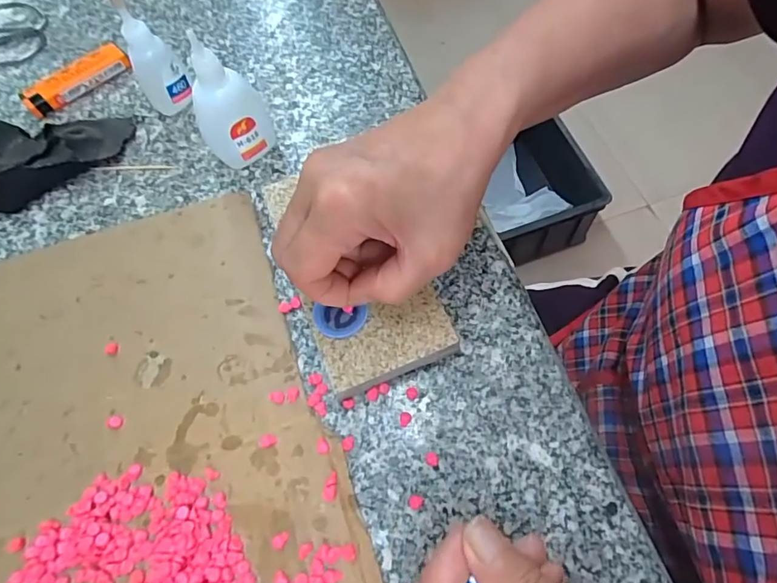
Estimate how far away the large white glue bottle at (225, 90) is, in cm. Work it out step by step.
Edges: (186, 30), (258, 158)
Physical span ≈ 9.6 cm
Span in the image = √((258 − 186)² + (158 − 30)²) = 147 px
Focal length ≈ 480 px
Depth = focal length × physical span ÷ span in the image = 480 × 9.6 ÷ 147 = 31.3 cm
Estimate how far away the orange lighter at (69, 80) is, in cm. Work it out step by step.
Edges: (26, 107), (124, 53)
Physical span ≈ 8.7 cm
Span in the image = √((124 − 26)² + (107 − 53)²) = 112 px
Depth = focal length × physical span ÷ span in the image = 480 × 8.7 ÷ 112 = 37.3 cm
